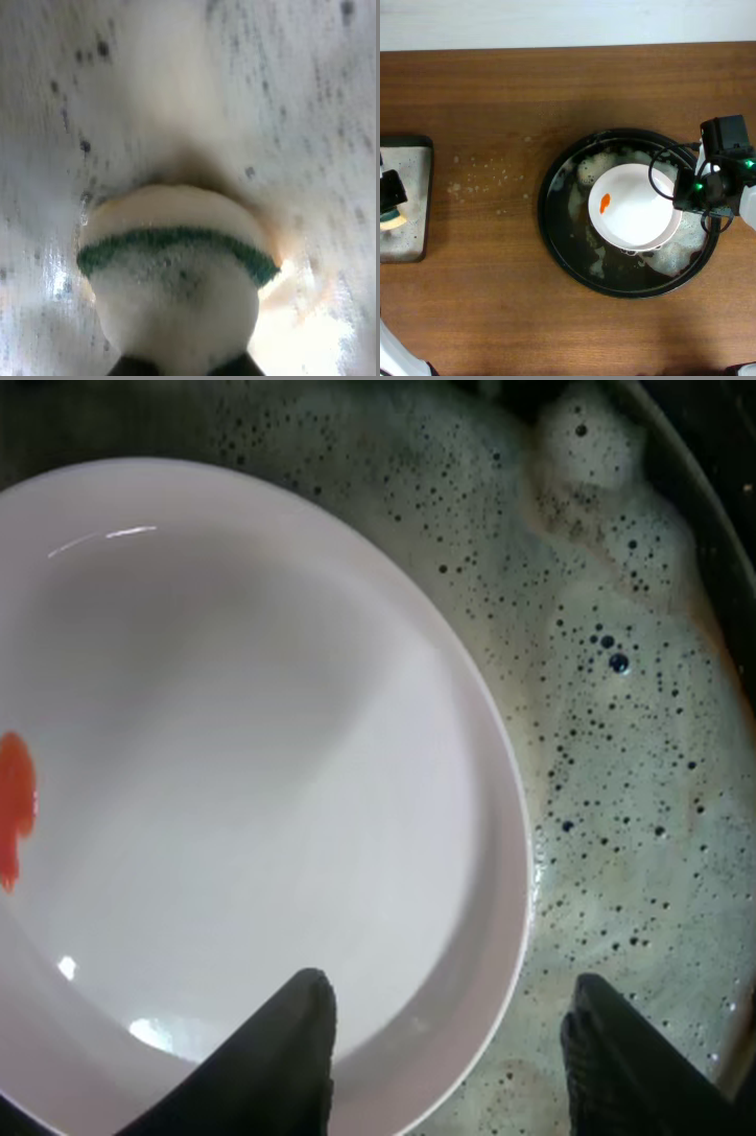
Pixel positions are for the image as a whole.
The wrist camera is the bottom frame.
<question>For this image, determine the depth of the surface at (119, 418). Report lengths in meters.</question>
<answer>0.182</answer>
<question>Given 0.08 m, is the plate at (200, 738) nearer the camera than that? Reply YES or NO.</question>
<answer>NO</answer>
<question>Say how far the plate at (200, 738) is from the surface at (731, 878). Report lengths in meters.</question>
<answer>0.143</answer>
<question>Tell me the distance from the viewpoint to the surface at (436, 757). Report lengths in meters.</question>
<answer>0.175</answer>
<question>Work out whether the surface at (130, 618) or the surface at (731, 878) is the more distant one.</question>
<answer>surface at (130, 618)</answer>
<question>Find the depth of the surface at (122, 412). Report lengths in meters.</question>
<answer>0.182</answer>
